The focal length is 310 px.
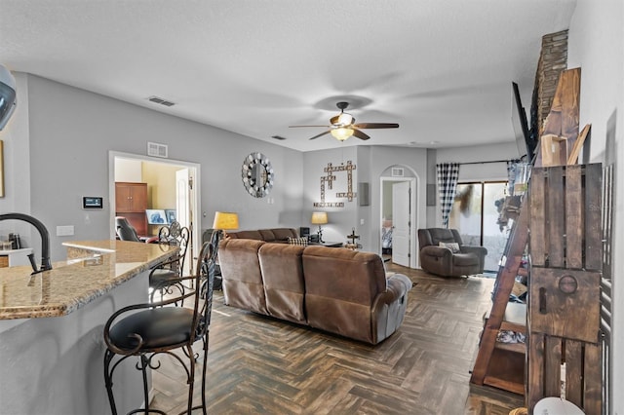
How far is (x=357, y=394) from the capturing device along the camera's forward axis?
2.31 metres

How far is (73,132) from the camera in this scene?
360 centimetres

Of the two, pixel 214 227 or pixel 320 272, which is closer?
pixel 320 272

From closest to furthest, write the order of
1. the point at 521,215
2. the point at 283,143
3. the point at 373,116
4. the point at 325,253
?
1. the point at 521,215
2. the point at 325,253
3. the point at 373,116
4. the point at 283,143

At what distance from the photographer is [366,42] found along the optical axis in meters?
2.61

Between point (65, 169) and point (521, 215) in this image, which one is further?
point (65, 169)

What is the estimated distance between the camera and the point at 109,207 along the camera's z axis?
393cm

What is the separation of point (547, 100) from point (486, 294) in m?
3.58

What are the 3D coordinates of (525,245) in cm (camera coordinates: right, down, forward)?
(148, 26, 216)

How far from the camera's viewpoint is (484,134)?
232 inches

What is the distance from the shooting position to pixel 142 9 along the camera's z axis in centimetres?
217

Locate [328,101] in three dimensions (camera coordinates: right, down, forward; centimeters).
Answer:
(21, -139, 407)

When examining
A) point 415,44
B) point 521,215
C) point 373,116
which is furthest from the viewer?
point 373,116

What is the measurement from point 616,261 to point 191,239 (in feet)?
15.8

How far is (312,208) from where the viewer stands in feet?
25.4

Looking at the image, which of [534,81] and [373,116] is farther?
[373,116]

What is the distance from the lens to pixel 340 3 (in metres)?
2.10

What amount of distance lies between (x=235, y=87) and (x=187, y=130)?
1.80 metres

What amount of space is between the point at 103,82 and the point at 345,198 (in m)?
4.97

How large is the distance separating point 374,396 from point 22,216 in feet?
7.65

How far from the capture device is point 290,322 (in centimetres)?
371

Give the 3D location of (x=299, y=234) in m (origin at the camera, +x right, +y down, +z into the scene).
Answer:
(-0.29, 0.64, 7.37)

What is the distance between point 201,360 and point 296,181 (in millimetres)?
5316
